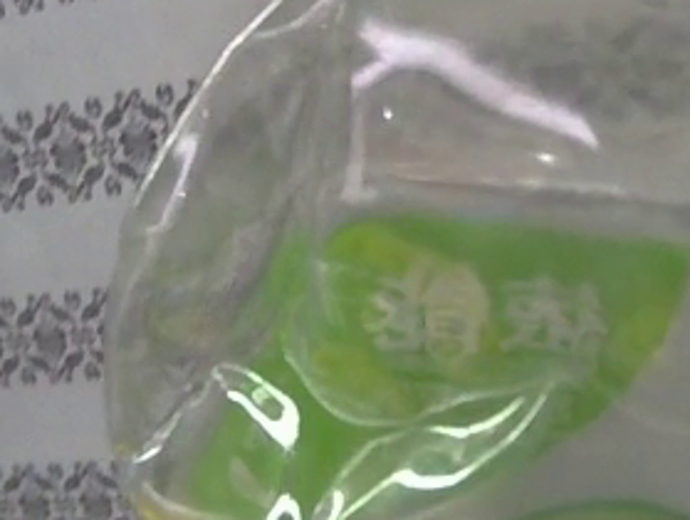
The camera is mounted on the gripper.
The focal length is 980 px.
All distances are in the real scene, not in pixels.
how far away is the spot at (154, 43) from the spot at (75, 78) 70 mm
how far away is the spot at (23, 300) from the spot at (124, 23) 233 mm
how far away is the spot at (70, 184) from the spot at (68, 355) 133 mm
